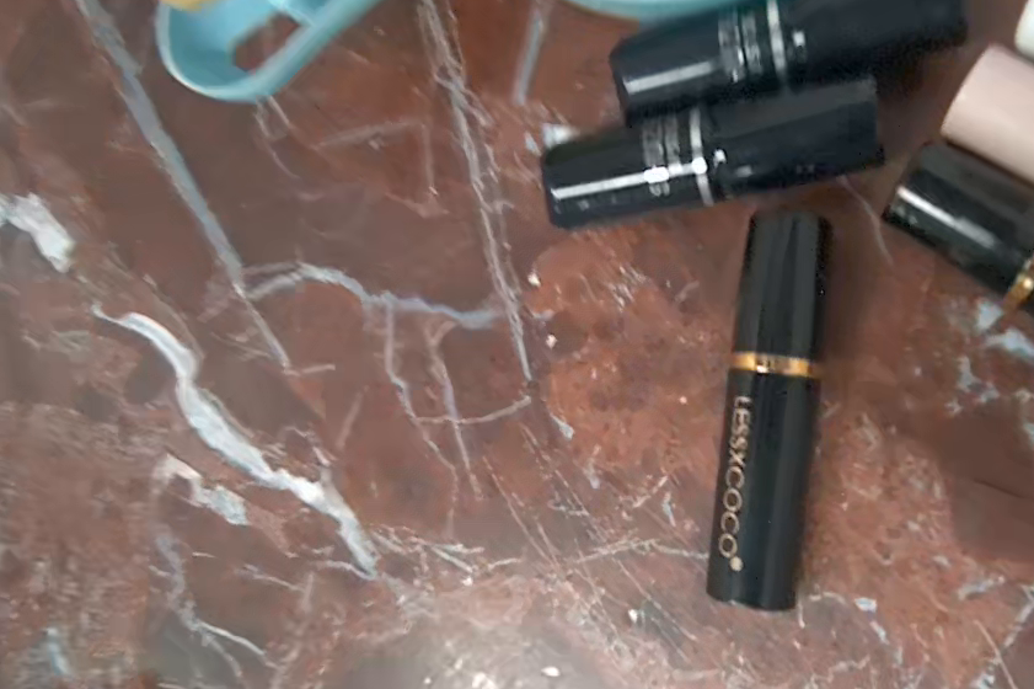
- To grab the black gold-banded lipstick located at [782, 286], should the gripper move toward the right or left side of the image?
- right
- A crop window starts centred on the image; to bring it closer to the black gold-banded lipstick, should it slide left or right?
- right
